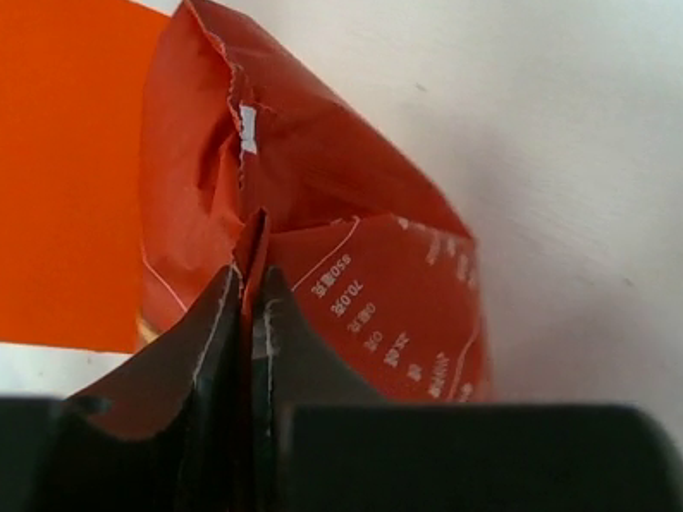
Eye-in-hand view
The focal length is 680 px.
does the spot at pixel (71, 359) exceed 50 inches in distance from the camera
Nope.
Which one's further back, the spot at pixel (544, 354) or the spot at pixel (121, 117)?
The spot at pixel (121, 117).
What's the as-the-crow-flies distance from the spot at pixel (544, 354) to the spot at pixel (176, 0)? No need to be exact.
~19 inches.
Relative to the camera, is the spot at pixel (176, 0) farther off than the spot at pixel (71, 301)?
Yep.
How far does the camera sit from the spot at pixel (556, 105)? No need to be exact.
~12 inches.
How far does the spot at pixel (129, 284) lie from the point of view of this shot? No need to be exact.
~15 inches.
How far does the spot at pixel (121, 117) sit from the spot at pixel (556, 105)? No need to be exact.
~9 inches.
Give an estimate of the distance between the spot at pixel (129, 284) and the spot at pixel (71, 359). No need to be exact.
~12 inches.
